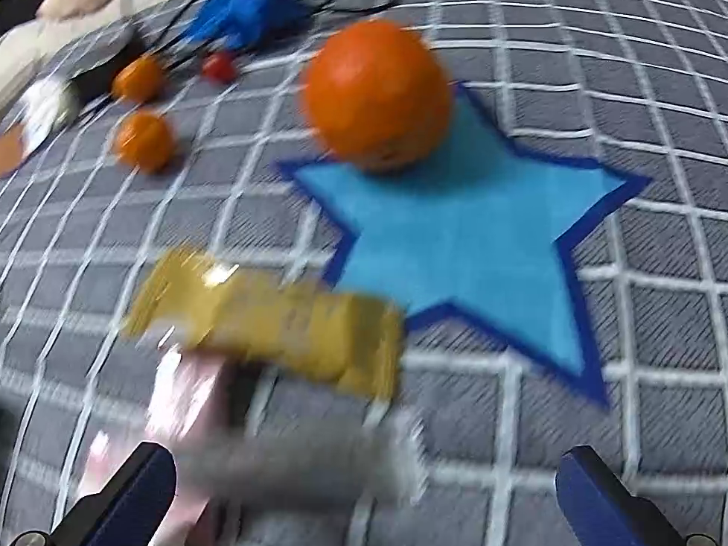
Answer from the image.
- Discarding the one that sits lower in the picture, which of the yellow packet seen at (269, 320) or the grey packet seen at (299, 462) is kept?
= the yellow packet
- If the photo is rotated 90 degrees clockwise, which ends up farther left: the yellow packet seen at (269, 320) or the grey packet seen at (299, 462)?
= the grey packet
